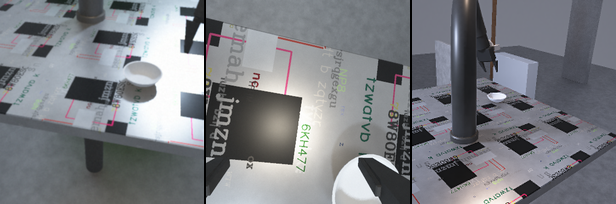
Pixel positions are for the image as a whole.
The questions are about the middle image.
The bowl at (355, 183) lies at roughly 20.4 cm from the camera.
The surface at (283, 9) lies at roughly 103.0 cm from the camera.
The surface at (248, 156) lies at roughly 17.7 cm from the camera.
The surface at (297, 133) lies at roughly 19.3 cm from the camera.
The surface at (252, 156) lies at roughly 17.8 cm from the camera.
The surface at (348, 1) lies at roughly 115.1 cm from the camera.
